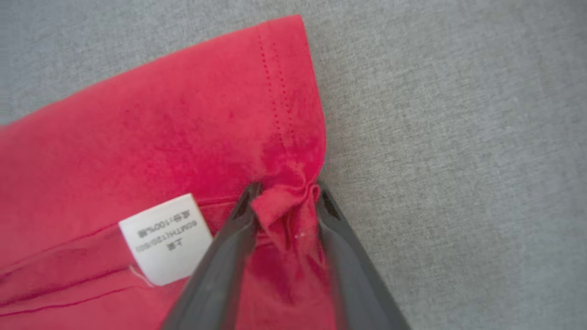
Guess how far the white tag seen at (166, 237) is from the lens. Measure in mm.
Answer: ~81 mm
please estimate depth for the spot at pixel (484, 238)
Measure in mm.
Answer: ~91 mm
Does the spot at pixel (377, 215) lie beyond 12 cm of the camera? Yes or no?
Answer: no
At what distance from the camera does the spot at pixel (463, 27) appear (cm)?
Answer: ~8.9 cm
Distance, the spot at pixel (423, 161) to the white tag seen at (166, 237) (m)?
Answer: ~0.104 m
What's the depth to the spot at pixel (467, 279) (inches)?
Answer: ~3.6 in
